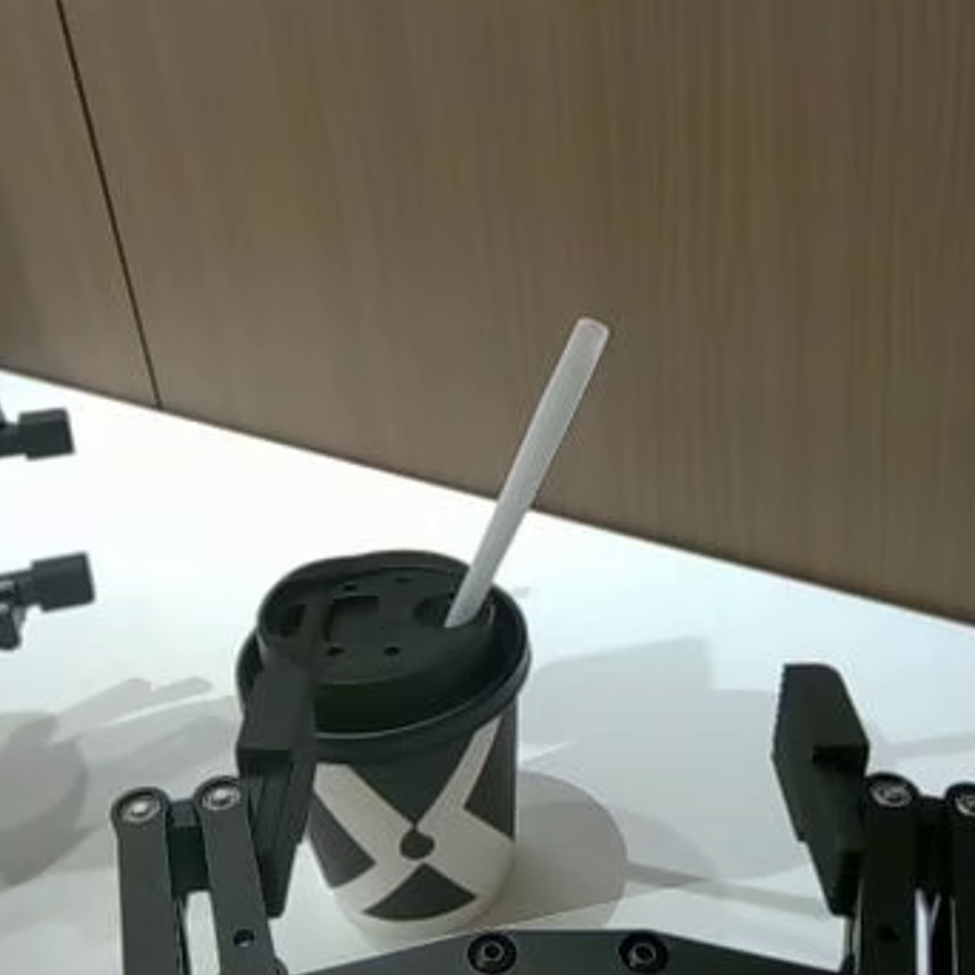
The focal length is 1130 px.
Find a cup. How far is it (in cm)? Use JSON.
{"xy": [409, 831], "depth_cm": 32.9}
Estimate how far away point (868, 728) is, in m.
0.404
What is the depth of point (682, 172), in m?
0.432
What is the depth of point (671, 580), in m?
0.501
